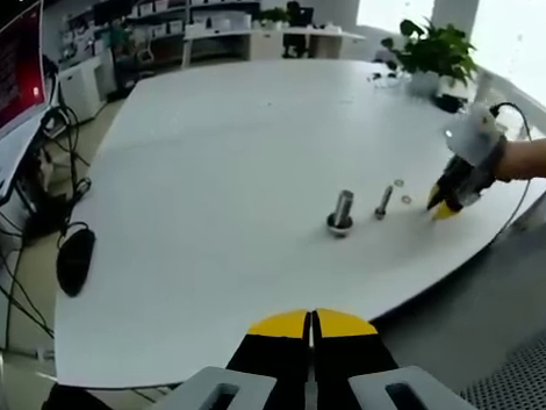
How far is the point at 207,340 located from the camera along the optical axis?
0.23 metres

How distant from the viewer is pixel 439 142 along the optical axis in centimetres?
54.7

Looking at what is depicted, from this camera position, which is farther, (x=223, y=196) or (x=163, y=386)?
(x=223, y=196)

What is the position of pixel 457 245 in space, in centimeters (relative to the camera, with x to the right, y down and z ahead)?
(29.2, 6.8, 30.9)

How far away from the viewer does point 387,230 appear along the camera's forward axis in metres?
0.34

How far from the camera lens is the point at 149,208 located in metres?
0.37

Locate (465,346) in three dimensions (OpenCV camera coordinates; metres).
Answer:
(0.237, 0.187, 0.202)

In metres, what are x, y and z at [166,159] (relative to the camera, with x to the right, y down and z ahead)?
(-0.221, -0.091, 0.467)

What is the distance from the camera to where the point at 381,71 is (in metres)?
1.08

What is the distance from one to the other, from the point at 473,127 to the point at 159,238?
44.3cm

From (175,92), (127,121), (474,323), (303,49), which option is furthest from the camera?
(303,49)

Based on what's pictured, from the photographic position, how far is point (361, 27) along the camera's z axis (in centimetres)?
323.7

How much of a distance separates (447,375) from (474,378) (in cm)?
4.8

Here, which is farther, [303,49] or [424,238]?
[303,49]

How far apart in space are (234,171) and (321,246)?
0.21 m

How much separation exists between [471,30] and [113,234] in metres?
3.39

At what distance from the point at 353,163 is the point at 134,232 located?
41.3 cm

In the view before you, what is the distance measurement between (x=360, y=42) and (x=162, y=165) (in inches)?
144.85

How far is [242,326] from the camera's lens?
24.8 centimetres

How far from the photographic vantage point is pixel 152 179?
1.393 feet

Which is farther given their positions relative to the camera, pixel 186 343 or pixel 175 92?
pixel 175 92

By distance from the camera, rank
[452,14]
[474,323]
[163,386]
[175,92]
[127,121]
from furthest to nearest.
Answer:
[452,14]
[175,92]
[127,121]
[474,323]
[163,386]

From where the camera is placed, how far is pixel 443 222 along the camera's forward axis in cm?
34.6
